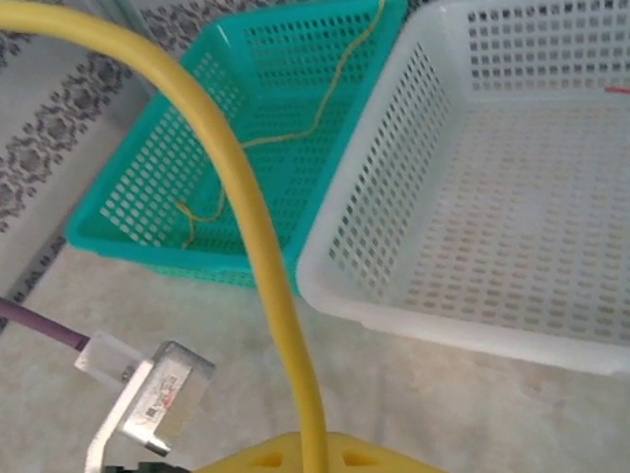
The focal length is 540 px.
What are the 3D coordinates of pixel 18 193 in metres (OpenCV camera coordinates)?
(-0.388, -0.056, 0.693)

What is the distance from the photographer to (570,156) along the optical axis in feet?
1.580

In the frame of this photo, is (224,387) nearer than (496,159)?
Yes

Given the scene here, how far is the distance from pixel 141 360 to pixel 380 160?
293 millimetres

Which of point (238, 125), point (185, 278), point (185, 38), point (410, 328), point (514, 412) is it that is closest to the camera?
point (410, 328)

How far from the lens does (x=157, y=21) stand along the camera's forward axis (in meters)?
0.782

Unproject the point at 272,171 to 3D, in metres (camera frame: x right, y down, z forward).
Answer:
(-0.048, -0.073, 0.612)

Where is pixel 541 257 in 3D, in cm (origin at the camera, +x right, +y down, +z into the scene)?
(18.0, 1.7, 43.0)

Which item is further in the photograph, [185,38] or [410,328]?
[185,38]

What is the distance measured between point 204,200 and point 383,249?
10.06 inches

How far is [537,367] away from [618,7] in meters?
0.309

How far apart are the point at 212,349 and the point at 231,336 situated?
21 millimetres

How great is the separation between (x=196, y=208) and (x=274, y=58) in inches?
8.38

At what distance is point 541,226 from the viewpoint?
1.469 ft

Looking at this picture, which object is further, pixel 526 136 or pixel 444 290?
pixel 526 136

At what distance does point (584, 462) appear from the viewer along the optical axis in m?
0.340

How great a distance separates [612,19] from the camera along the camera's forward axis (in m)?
0.467

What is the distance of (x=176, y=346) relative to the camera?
8.75 inches

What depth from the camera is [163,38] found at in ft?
2.654

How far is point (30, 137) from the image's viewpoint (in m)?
0.699

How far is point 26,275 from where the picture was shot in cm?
71.6

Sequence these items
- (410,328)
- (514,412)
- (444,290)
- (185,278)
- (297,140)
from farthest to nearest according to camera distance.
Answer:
(297,140) → (185,278) → (444,290) → (514,412) → (410,328)

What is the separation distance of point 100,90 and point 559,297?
0.676 m
